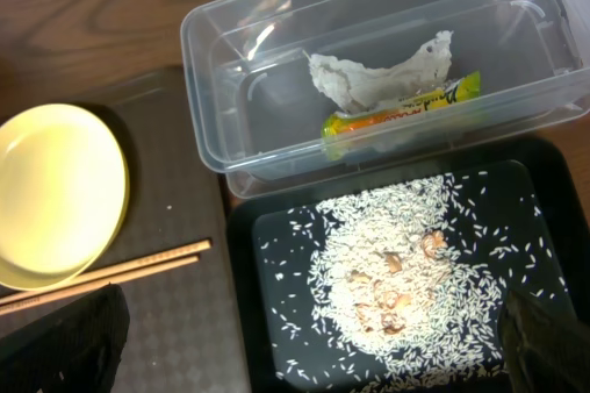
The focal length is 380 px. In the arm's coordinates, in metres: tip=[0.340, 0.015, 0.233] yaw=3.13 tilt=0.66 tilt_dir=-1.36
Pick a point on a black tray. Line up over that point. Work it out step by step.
Black tray: pixel (555, 230)
Going straight down, the gripper lands at: (356, 280)
Gap right in the picture ≈ 0.164 m
Gap up in the picture ≈ 0.040 m
Picture right, in the arm's axes = (cos(yaw), sin(yaw)) = (cos(3.13), sin(3.13)) = (-1.000, 0.012)
Picture up, in the arm's axes = (-sin(yaw), cos(yaw)) = (-0.012, -1.000)
Move = gap right × picture right + gap up × picture up = 0.164 × (-1.000, 0.012) + 0.040 × (-0.012, -1.000) = (-0.164, -0.038) m
Target = tip + move = (0.340, 0.015) + (-0.164, -0.038) = (0.176, -0.023) m
Distance to move = √((-0.164)² + (-0.038)²) = 0.168 m
Already lined up (within 0.02 m)? 0.168 ≥ 0.02, so no
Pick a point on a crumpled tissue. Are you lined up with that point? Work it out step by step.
Crumpled tissue: pixel (375, 72)
Going straight down, the gripper lands at: (356, 280)
Gap right in the picture ≈ 0.023 m
Gap up in the picture ≈ 0.180 m
Picture right, in the arm's axes = (cos(yaw), sin(yaw)) = (cos(3.13), sin(3.13)) = (-1.000, 0.012)
Picture up, in the arm's axes = (-sin(yaw), cos(yaw)) = (-0.012, -1.000)
Move = gap right × picture right + gap up × picture up = 0.023 × (-1.000, 0.012) + 0.180 × (-0.012, -1.000) = (-0.025, -0.180) m
Target = tip + move = (0.340, 0.015) + (-0.025, -0.180) = (0.315, -0.165) m
Distance to move = √((-0.025)² + (-0.180)²) = 0.182 m
Lined up (within 0.02 m)? 0.182 ≥ 0.02, so no
